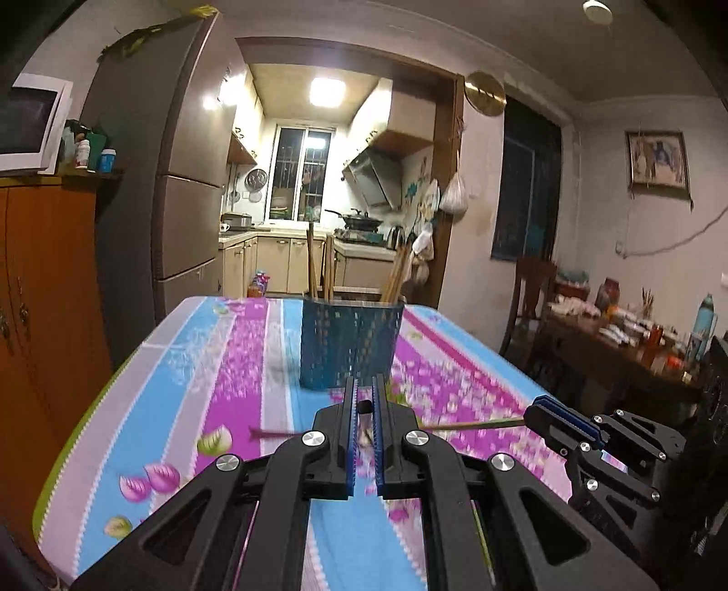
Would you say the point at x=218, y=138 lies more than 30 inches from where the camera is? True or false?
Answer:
True.
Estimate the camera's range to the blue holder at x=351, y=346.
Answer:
Roughly 15.6 inches.
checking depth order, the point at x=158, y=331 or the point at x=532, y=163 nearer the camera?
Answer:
The point at x=158, y=331.
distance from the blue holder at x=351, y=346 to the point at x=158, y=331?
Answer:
Roughly 17.1 inches.
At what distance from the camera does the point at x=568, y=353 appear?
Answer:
Roughly 40.4 inches.
